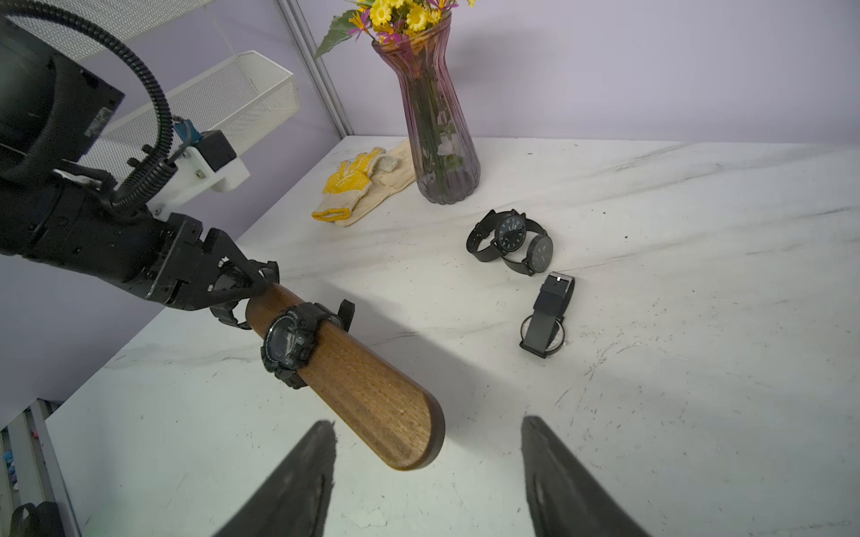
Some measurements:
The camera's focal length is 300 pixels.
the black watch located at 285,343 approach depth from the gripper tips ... 14.0 cm
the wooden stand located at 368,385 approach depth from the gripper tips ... 10.1 cm
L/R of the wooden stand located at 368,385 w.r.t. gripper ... left
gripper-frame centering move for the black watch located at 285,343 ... left: 12.2 cm, down: 8.7 cm
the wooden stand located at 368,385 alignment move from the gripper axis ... left: 4.3 cm, down: 9.0 cm
